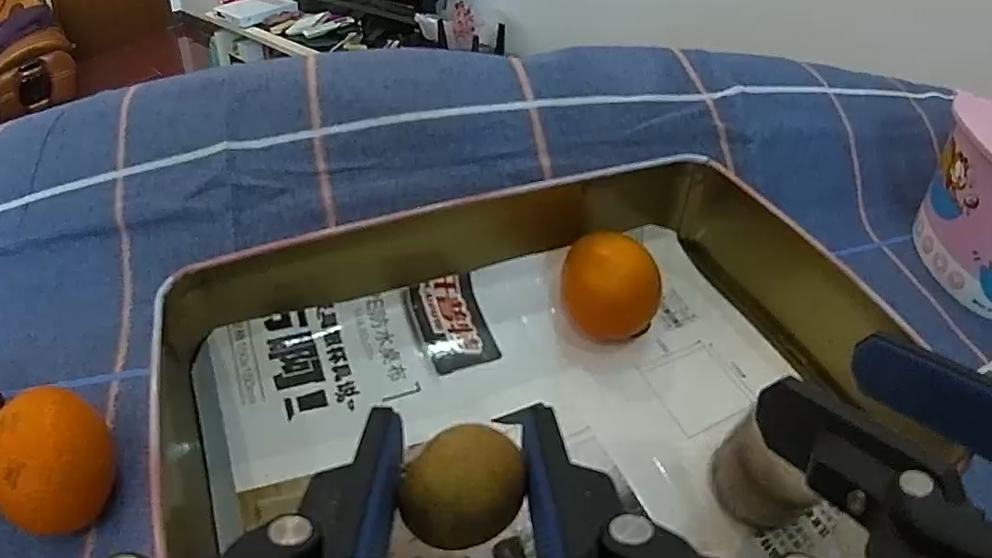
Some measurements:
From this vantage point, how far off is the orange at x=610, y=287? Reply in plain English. Close to 175 millimeters.
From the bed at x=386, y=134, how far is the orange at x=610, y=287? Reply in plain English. The distance is about 109 millimeters.
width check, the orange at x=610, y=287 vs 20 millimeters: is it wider Yes
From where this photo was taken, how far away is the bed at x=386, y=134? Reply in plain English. 220 millimeters, roughly.
